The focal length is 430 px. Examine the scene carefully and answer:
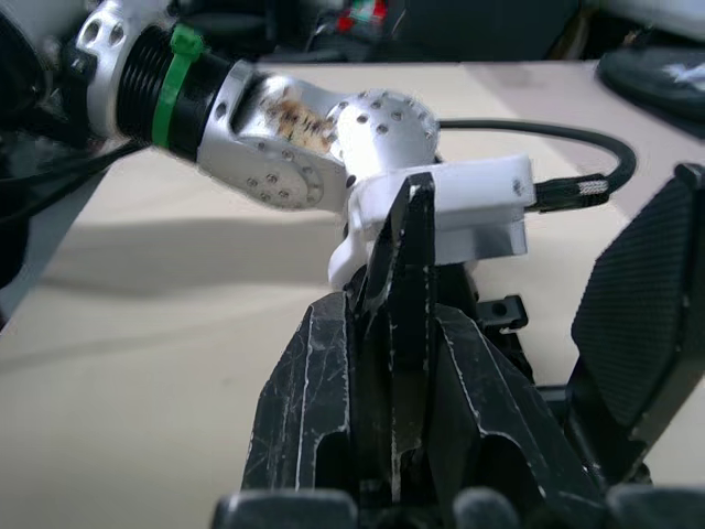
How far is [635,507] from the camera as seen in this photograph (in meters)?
0.048

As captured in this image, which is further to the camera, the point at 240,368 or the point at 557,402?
the point at 240,368

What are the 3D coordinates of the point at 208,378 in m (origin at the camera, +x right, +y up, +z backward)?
(-0.063, -0.052, -0.186)

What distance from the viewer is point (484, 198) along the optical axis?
106 mm

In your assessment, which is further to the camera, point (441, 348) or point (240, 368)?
point (240, 368)

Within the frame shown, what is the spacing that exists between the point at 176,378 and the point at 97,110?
12.3 cm

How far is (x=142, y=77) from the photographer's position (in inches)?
7.38

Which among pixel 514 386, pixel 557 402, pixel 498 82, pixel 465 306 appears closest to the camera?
pixel 514 386

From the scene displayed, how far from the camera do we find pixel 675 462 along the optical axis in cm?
15.3

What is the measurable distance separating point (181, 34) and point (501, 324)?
179mm

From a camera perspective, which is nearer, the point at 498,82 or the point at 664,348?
the point at 664,348

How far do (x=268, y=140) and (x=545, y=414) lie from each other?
167mm

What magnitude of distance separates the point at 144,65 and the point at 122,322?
0.393 ft

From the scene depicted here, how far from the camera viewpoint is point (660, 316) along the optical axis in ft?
0.235

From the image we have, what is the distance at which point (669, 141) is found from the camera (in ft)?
1.333

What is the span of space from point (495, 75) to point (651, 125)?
0.683ft

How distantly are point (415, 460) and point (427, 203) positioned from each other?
0.046 m

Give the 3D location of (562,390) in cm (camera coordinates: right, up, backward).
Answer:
(5.3, -3.4, -10.9)

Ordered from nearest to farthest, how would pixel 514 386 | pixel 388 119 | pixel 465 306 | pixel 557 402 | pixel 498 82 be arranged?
pixel 514 386 < pixel 557 402 < pixel 465 306 < pixel 388 119 < pixel 498 82

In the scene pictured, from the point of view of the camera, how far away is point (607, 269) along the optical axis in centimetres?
8.7

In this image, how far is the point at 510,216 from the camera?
10.9 centimetres

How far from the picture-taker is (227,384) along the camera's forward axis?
0.184 meters

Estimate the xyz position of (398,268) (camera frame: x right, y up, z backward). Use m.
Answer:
(0.007, -0.002, -0.070)
